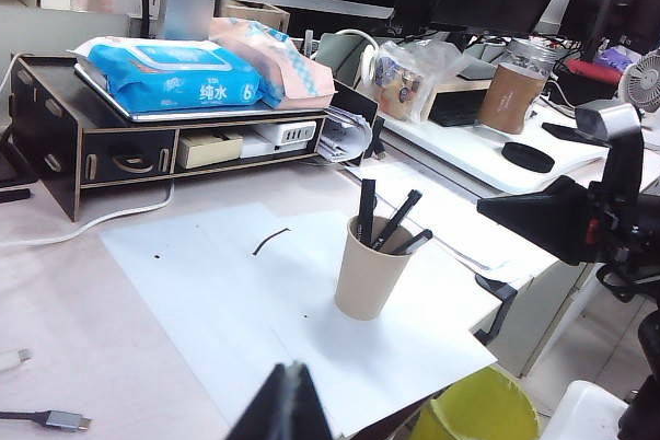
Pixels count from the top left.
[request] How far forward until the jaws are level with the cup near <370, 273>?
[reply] approx. 32.1 centimeters
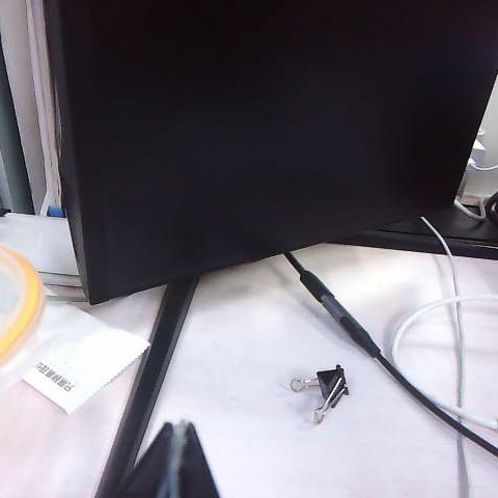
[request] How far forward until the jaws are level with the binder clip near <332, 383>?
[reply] approx. 15.6 centimeters
